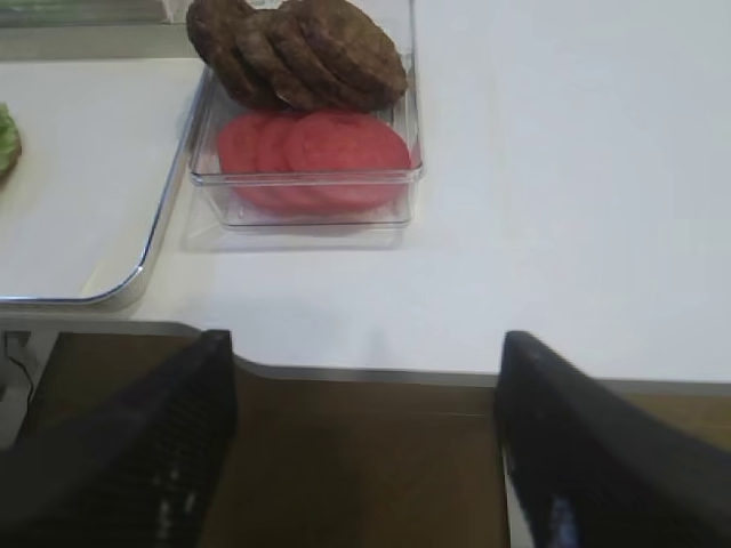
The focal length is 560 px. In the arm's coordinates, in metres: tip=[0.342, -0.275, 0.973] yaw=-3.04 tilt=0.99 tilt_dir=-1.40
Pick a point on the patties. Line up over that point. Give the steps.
Patties: pixel (299, 48)
Going straight down, the gripper lands at: (401, 511)
Gap right in the picture ≈ -0.052 m
Gap up in the picture ≈ 0.258 m
Picture right, in the arm's axes = (cos(yaw), sin(yaw)) = (cos(-3.04), sin(-3.04)) = (-0.995, -0.101)
Picture up, in the arm's axes = (-sin(yaw), cos(yaw)) = (0.101, -0.995)
Move = gap right × picture right + gap up × picture up = -0.052 × (-0.995, -0.101) + 0.258 × (0.101, -0.995) = (0.078, -0.251) m
New position = tip + move = (0.342, -0.275) + (0.078, -0.251) = (0.420, -0.526) m
Distance to move = √(0.078² + (-0.251)²) = 0.263 m
Lined up before the move (within 0.02 m)? 0.263 ≥ 0.02, so no
